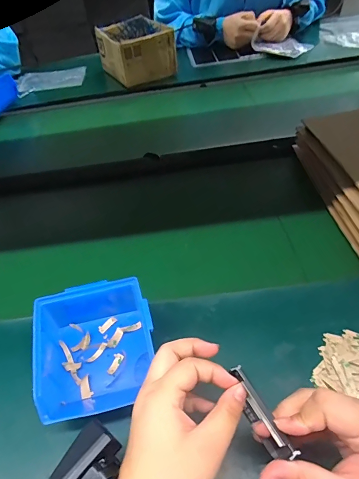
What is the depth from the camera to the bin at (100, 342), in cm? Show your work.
Edges: (91, 282), (90, 416)
Physical size parallel to the image plane ≈ 15.0 cm
Size in the image = √((91 − 90)² + (416 − 282)²) = 134 px
Focal length ≈ 350 px
Distance = focal length × physical size ÷ size in the image = 350 × 15.0 ÷ 134 = 39.2 cm
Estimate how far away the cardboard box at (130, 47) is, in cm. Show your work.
Edges: (100, 59), (175, 40)
Physical size parallel to the image plane ≈ 20.9 cm
Size in the image = √((175 − 100)² + (59 − 40)²) = 77 px
Distance = focal length × physical size ÷ size in the image = 350 × 20.9 ÷ 77 = 95.0 cm
